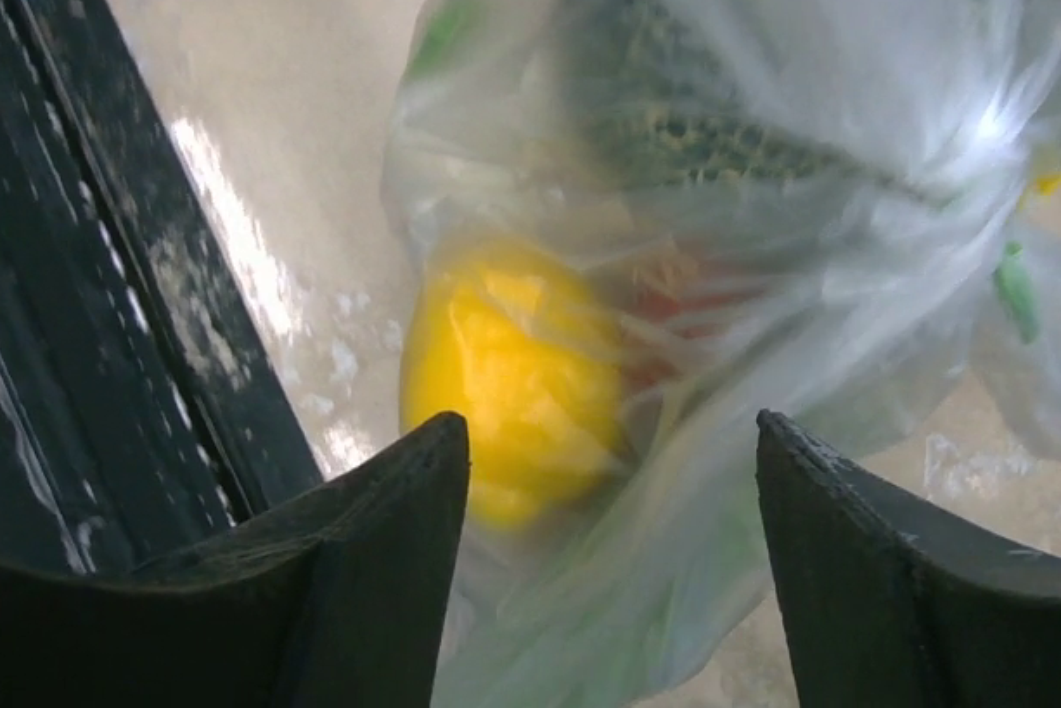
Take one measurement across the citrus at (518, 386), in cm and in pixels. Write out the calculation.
Physical size ≈ 7.4 cm
Endpoints: (433, 274), (596, 487)
Size in pixels = √((596 − 433)² + (487 − 274)²) = 268 px
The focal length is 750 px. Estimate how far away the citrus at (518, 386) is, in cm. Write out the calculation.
Depth = focal length × physical size ÷ size in pixels = 750 × 7.4 ÷ 268 = 20.7 cm
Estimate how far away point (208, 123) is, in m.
0.335
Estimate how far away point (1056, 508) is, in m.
0.337
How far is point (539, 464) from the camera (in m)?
0.201
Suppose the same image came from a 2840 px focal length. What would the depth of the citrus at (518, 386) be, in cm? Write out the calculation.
Depth = focal length × physical size ÷ size in pixels = 2840 × 7.4 ÷ 268 = 78.4 cm
